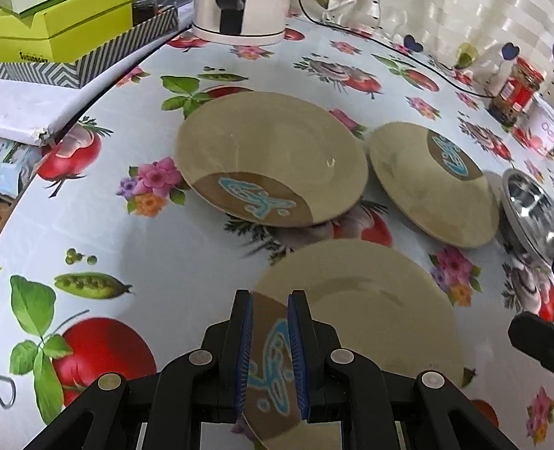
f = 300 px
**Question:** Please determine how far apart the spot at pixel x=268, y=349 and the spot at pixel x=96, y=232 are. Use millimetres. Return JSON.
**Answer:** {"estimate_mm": 136}

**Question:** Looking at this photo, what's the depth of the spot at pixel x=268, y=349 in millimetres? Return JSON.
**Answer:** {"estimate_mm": 150}

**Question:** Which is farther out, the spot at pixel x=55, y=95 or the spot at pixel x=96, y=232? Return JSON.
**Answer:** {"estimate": "spot at pixel x=55, y=95"}

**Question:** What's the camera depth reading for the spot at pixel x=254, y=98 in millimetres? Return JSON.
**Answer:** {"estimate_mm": 256}

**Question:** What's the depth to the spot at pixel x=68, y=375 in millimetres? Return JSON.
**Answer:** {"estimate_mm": 124}

